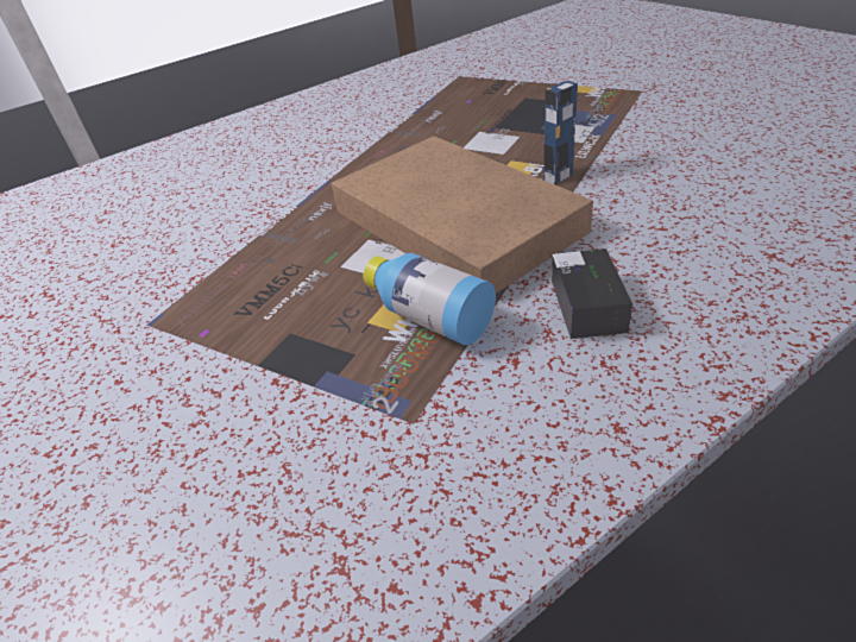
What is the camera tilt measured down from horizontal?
about 41°

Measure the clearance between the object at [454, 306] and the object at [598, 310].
about 6 cm

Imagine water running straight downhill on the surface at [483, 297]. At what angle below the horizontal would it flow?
about 90°

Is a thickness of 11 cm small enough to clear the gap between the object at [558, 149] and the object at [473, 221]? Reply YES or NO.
NO

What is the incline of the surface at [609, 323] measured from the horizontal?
about 90°

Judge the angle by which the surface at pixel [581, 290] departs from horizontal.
about 0°

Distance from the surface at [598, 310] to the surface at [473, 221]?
about 17 cm

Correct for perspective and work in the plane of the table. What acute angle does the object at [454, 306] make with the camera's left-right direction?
about 39°

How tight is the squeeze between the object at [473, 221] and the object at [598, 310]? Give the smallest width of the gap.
about 3 cm

